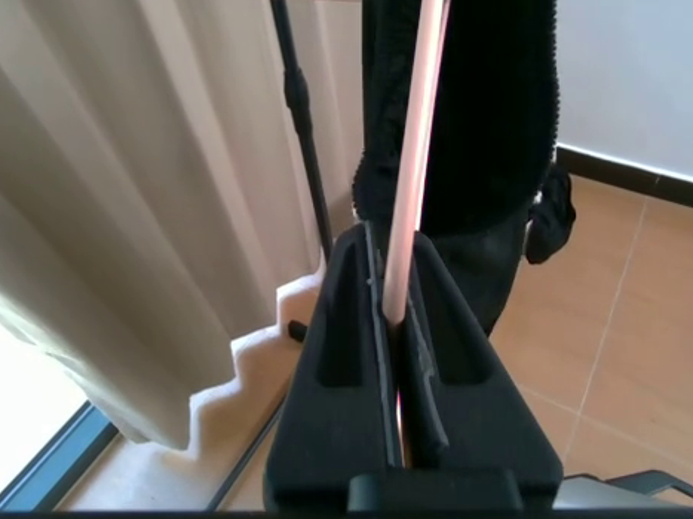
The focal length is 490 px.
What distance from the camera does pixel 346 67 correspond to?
114.8cm

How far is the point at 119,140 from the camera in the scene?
79.1 cm

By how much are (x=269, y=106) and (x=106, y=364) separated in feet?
1.890

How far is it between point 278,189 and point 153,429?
0.591m

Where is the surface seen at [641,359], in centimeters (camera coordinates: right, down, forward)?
(71.2, 24.2, 116.3)

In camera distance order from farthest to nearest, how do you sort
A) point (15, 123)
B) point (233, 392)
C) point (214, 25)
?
point (233, 392) > point (214, 25) > point (15, 123)

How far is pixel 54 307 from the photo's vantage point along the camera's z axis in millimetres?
741

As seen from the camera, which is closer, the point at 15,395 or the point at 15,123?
the point at 15,123

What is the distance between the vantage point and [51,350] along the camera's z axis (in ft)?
2.503

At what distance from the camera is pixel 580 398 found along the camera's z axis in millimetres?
1123

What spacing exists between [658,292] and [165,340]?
1230mm

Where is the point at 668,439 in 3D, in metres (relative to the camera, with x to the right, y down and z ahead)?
(0.698, 0.391, 1.043)

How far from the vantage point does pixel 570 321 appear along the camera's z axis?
4.119 ft

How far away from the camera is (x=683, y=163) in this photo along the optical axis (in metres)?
1.345

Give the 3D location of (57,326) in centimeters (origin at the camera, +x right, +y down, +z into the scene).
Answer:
(-44.5, 10.4, 74.4)

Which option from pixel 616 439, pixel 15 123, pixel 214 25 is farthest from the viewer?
pixel 616 439

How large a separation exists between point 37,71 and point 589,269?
132.4 centimetres

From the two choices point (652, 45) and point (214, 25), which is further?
point (652, 45)

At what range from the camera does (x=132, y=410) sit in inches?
37.05

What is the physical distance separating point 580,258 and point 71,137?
49.96 inches

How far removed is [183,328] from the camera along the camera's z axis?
1032 mm

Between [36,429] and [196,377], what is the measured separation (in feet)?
1.281
